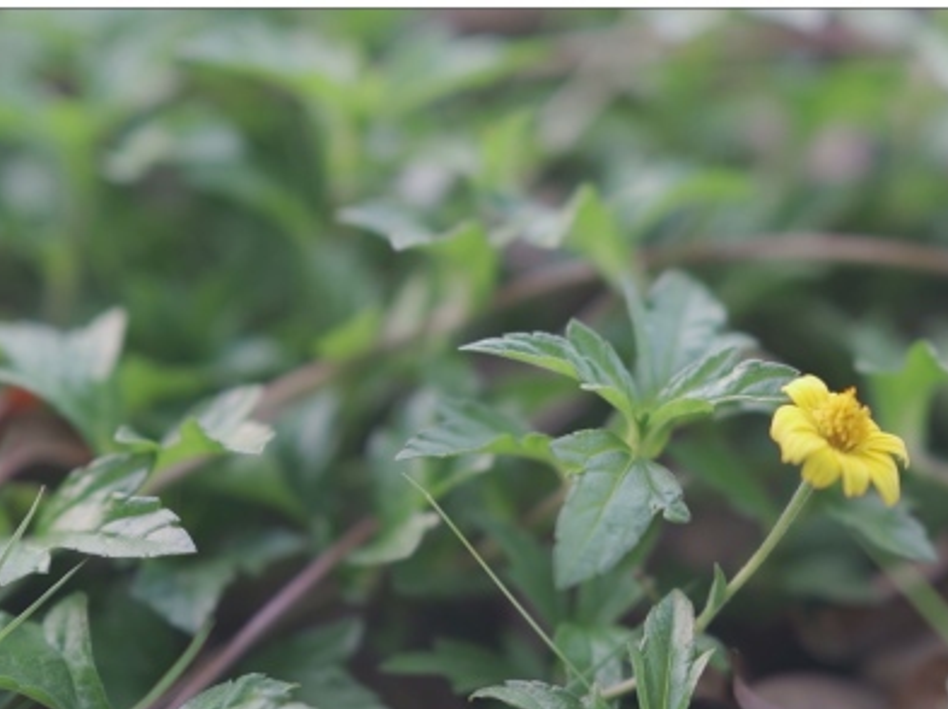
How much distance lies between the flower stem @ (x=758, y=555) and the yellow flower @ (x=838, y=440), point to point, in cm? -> around 2.4 centimeters
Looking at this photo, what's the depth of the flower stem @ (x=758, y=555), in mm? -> around 346 millimeters
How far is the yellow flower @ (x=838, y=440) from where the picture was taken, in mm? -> around 352 millimeters
